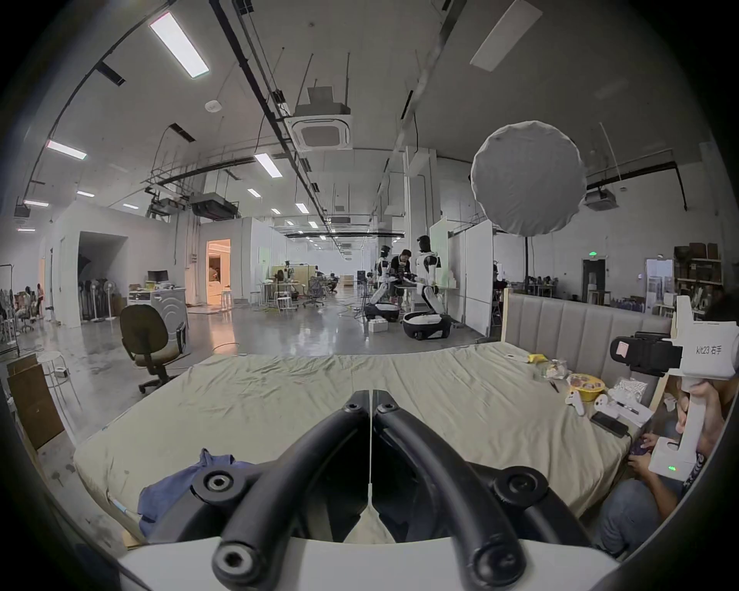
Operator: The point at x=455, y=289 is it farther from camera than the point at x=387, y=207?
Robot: No.
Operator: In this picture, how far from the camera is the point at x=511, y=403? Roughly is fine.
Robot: Approximately 0.7 meters.
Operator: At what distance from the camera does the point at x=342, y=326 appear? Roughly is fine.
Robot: Approximately 4.2 meters.
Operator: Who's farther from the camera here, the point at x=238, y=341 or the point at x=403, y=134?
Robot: The point at x=403, y=134.
